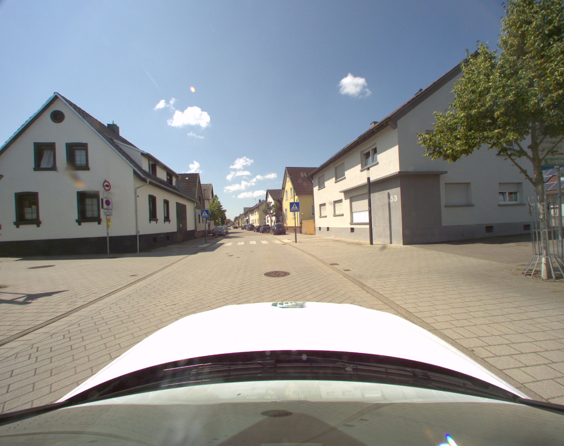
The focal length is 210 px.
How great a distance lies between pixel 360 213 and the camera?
50.5 feet

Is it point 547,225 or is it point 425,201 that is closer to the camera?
point 547,225

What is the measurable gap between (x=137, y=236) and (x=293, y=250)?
9483 millimetres

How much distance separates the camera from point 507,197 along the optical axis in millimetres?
12675

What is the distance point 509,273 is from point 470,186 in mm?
9175

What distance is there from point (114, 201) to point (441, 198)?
18811 mm

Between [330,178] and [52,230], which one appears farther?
[330,178]

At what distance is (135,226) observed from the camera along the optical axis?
12758mm

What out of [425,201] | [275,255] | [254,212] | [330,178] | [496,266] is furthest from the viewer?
[254,212]

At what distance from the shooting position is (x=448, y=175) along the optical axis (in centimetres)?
1175

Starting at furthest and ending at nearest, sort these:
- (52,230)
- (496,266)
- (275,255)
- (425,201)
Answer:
(52,230) > (425,201) > (275,255) > (496,266)

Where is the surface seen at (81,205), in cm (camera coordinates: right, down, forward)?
(-1208, -96, 1248)

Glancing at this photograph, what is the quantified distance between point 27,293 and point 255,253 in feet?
24.3

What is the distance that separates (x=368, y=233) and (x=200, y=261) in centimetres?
1044

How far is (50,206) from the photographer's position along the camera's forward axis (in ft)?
40.3

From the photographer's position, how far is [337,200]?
18387 millimetres

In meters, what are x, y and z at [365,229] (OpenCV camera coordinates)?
(5.46, 0.55, 14.45)

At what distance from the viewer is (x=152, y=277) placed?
6.82 m

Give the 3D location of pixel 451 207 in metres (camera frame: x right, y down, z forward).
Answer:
(9.21, -0.79, 11.74)

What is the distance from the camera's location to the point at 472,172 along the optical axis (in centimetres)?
1200

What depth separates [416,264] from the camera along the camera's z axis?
6650 mm

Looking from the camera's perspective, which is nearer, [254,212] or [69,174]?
[69,174]

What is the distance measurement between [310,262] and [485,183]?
472 inches
